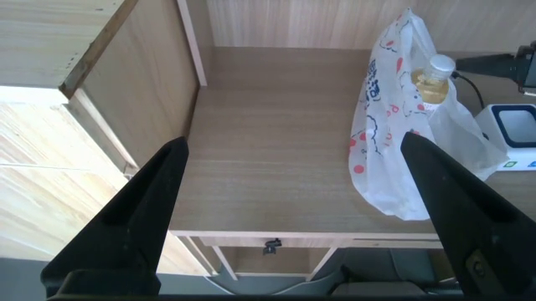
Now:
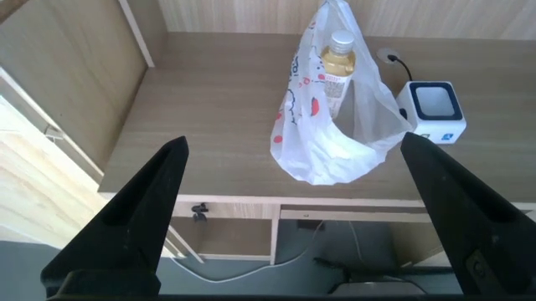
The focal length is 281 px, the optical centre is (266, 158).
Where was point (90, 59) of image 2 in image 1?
[159, 86]
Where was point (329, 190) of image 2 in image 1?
[419, 225]
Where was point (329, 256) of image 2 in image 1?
[366, 271]
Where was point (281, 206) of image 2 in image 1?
[354, 239]
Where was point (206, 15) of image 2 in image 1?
[258, 30]
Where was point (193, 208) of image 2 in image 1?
[267, 243]
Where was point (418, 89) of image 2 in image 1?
[501, 113]
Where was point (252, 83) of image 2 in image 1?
[314, 103]
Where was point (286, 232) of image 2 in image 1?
hidden
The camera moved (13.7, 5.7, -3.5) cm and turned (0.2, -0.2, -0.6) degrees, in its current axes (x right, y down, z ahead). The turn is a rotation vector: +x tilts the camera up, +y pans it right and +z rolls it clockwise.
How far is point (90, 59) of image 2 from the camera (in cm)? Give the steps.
Match in image 1: (159, 86)
Lens distortion: small
Without the rotation = (159, 86) rotated by (-0.2, 0.2, 0.6) degrees = (161, 86)
Disparity in x = 161 - 90 = 71 px
Pixels from centre = 161 - 266 = -105 px
Depth = (focal length * move right - pixels from centre * move ahead) / disparity = (281 * 13.7 - (-105) * (-3.5)) / 71 = (3849.7 - 367.5) / 71 = 3482.2 / 71 = 49.0 cm
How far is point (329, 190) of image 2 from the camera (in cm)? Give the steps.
Match in image 1: (419, 225)
Lens distortion: small
Without the rotation = (419, 225) rotated by (-0.2, 0.2, 0.6) degrees = (420, 228)
Disparity in x = 420 - 329 = 91 px
Pixels from centre = 420 - 266 = 154 px
Depth = (focal length * move right - pixels from centre * move ahead) / disparity = (281 * 13.7 - 154 * (-3.5)) / 91 = (3849.7 - (-539)) / 91 = 4388.7 / 91 = 48.2 cm
